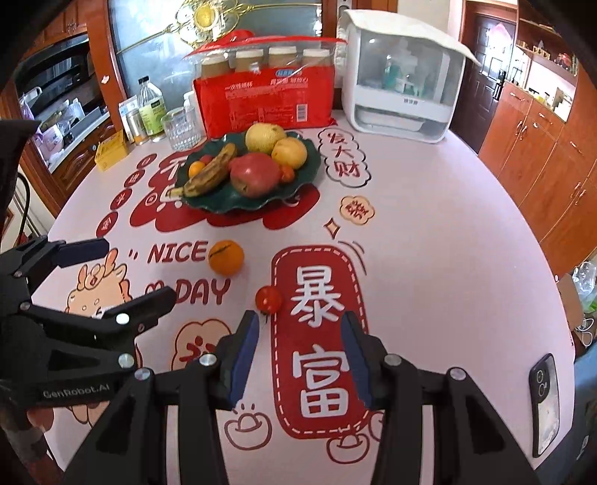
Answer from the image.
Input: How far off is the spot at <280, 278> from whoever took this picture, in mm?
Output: About 247mm.
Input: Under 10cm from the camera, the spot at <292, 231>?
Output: No.
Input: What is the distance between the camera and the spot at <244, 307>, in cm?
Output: About 23cm.
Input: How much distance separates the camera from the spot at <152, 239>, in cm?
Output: About 28cm.
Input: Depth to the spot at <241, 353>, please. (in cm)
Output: About 9cm.
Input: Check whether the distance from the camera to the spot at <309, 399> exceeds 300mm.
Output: No.
